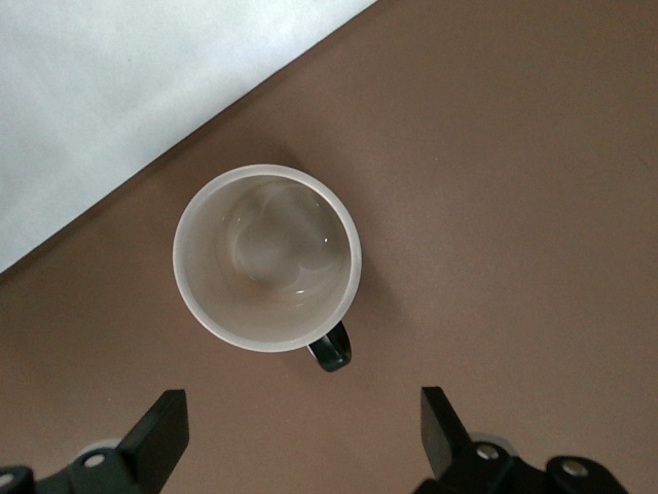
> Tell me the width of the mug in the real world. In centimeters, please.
9.7
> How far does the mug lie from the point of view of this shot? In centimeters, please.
28.4
